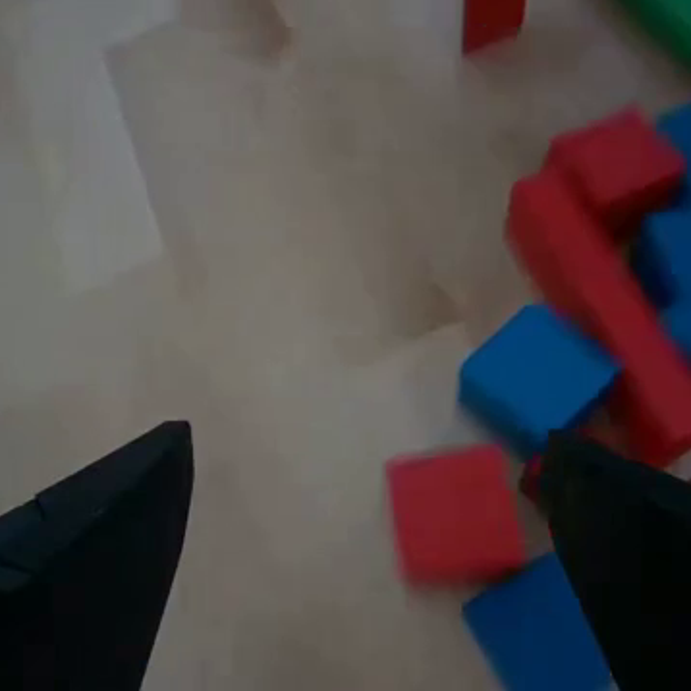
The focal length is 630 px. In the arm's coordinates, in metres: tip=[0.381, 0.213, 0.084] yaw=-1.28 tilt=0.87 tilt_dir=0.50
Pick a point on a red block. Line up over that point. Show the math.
Red block: pixel (458, 508)
Spot straight below the gripper: (398, 520)
Gap right in the image ~ 0.014 m
Gap up in the image ~ 0.003 m
Image right, in the arm's axes = (cos(yaw), sin(yaw)) = (cos(-1.28), sin(-1.28)) = (0.287, -0.958)
Image up, in the arm's axes = (-sin(yaw), cos(yaw)) = (0.958, 0.287)
Move = gap right * image right + gap up * image up = 0.014 * (0.287, -0.958) + 0.003 * (0.958, 0.287) = (0.007, -0.013) m
New position = tip + move = (0.381, 0.213) + (0.007, -0.013) = (0.388, 0.200) m
Length of the move = sqrt(0.007**2 + (-0.013)**2) = 0.015 m
Lined up to begin with (within 0.02 m)? 0.015 < 0.02, so yes
